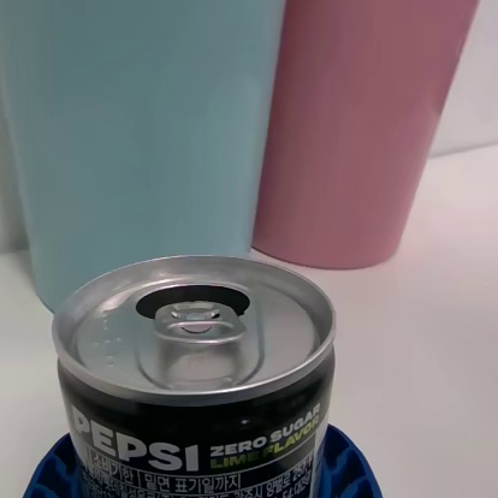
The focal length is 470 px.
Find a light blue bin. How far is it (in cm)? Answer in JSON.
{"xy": [137, 70], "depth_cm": 21.3}
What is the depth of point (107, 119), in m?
0.22
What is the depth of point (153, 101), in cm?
22.1
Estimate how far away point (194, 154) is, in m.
0.24
